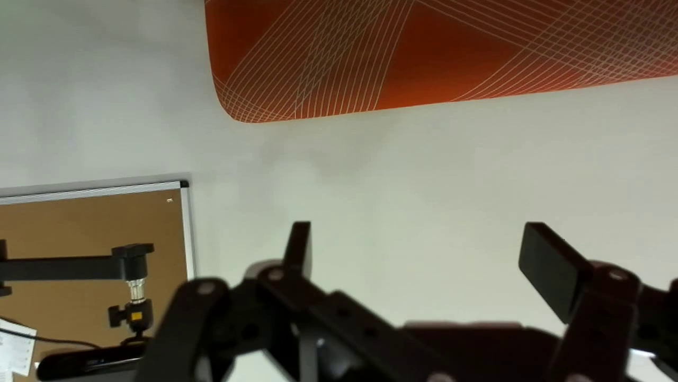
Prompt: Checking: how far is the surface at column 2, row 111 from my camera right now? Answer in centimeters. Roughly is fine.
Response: 112

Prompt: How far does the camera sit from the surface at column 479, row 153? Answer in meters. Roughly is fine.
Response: 1.00

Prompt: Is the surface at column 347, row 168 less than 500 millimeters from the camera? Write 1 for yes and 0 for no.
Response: 0

